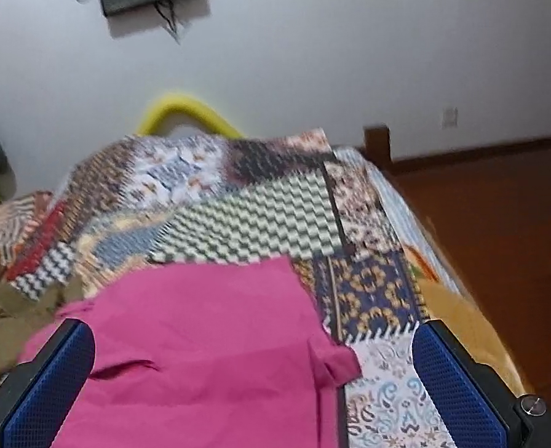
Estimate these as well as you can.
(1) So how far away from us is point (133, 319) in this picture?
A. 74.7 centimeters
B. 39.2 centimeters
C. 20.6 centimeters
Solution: B
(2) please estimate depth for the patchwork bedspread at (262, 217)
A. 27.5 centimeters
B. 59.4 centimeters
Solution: B
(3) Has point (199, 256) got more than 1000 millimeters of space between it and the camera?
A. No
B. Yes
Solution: A
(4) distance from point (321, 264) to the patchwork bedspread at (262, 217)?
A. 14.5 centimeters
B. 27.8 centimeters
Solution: A
